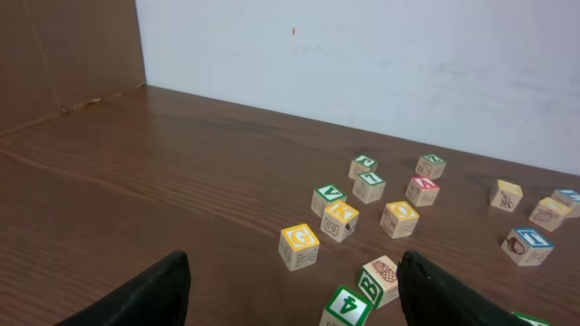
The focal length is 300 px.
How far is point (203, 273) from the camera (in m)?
0.278
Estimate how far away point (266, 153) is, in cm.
48.7
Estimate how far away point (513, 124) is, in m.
0.537
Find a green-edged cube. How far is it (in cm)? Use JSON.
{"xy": [377, 283], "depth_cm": 25.6}
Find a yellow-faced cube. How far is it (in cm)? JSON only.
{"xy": [400, 218], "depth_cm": 33.3}
